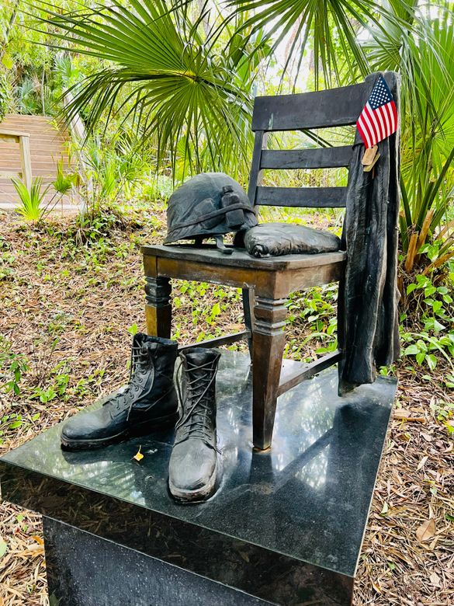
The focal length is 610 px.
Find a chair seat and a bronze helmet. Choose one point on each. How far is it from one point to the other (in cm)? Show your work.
Chair seat: at (242, 258), depth ~ 157.4 cm
Bronze helmet: at (208, 209), depth ~ 170.4 cm
Offset in the image plane ~ 17.4 cm
Depth offset = 170.4 - 157.4 = 13.0 cm
Distance = sqrt(offset in the image plane**2 + depth offset**2) = sqrt(17.4**2 + 13.0**2) = 21.7 cm
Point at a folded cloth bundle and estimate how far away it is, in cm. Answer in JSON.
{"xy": [288, 240], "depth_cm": 162.0}
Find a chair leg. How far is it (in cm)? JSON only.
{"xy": [266, 365], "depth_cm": 155.6}
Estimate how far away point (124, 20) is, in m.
2.06
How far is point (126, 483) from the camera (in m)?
1.52
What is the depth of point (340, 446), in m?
1.71
